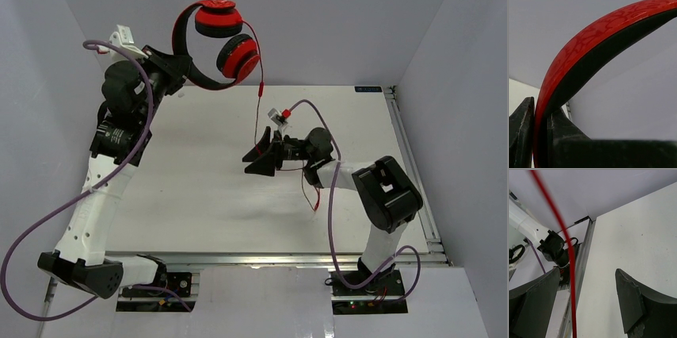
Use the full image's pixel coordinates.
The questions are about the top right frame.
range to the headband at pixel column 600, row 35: 0.10 meters.
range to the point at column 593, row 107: 1.03 meters.
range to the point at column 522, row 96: 0.82 meters.
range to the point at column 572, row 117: 1.07 meters.
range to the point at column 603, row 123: 0.98 meters.
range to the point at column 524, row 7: 0.56 meters.
